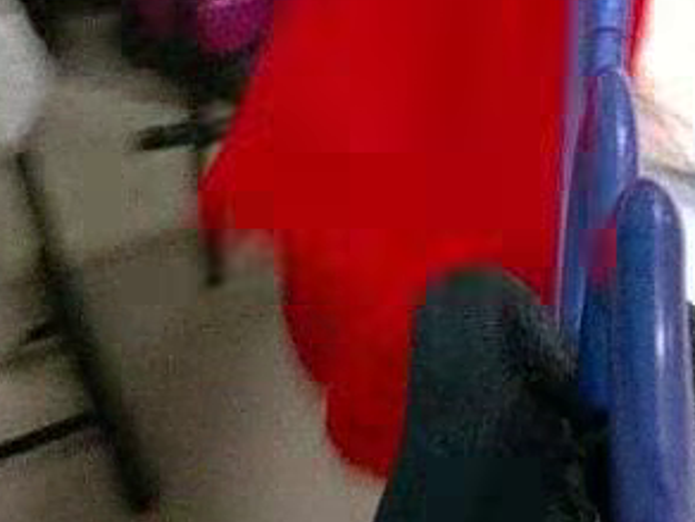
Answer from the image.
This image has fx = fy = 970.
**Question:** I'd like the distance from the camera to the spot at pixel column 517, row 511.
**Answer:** 6.4 centimetres

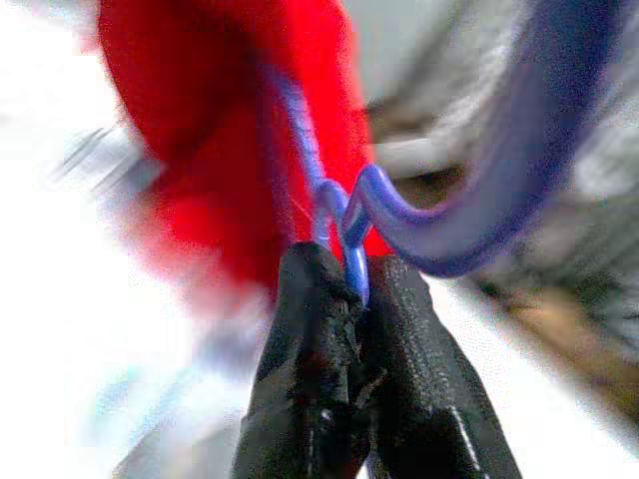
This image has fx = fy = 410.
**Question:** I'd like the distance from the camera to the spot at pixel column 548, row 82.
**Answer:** 6.1 centimetres

